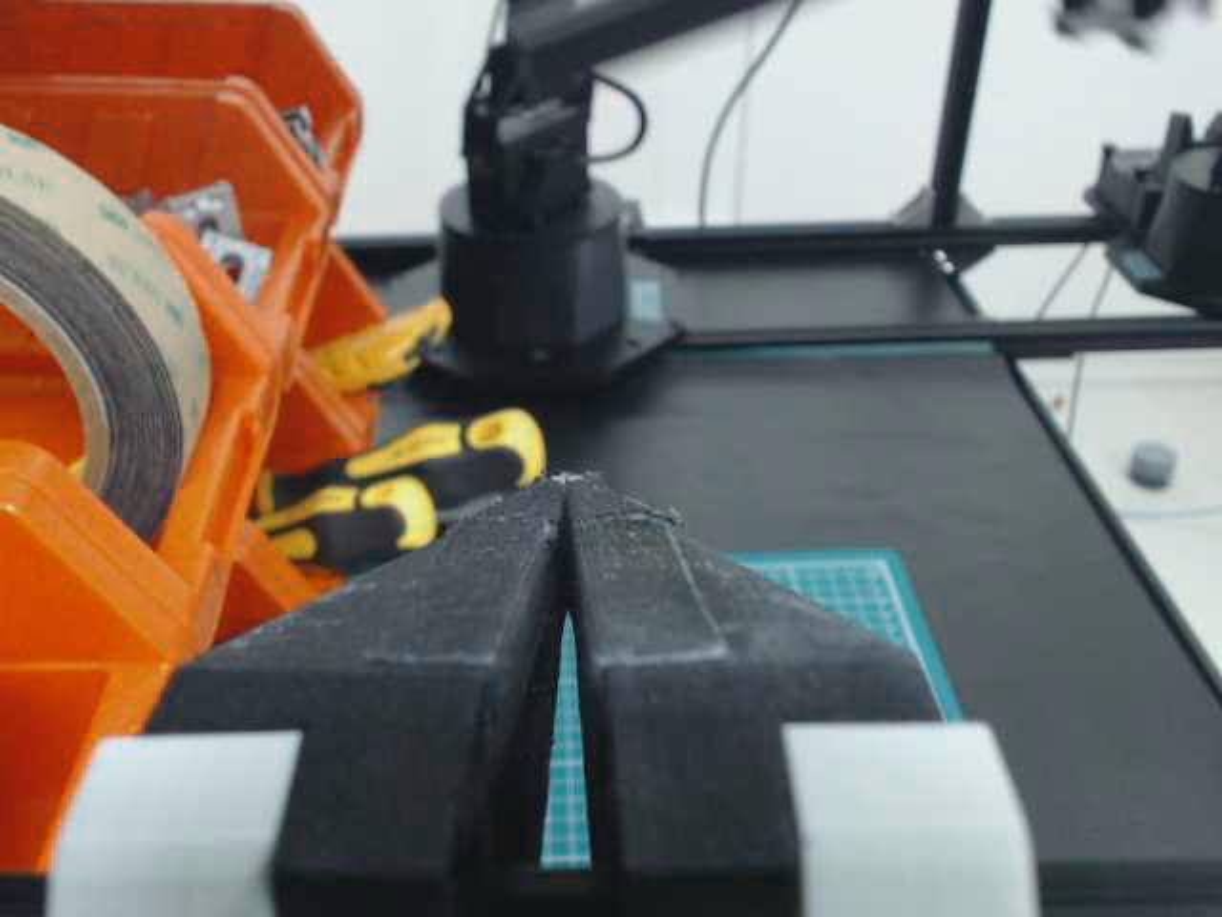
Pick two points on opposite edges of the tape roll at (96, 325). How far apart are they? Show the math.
Physical size ~ 3.0 cm
Opposite edges: (47, 347), (182, 281)
Size in pixels = sqrt((182 - 47)**2 + (347 - 281)**2) = 150 px
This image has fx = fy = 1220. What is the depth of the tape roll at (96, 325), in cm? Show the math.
Distance = focal length * physical size / size in pixels = 1220 * 3.0 / 150 = 24.4 cm
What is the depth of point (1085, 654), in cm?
55.2
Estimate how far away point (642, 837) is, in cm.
6.7
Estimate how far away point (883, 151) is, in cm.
163.7
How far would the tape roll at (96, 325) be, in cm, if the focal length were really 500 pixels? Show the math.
Distance = focal length * physical size / size in pixels = 500 * 3.0 / 150 = 10.0 cm
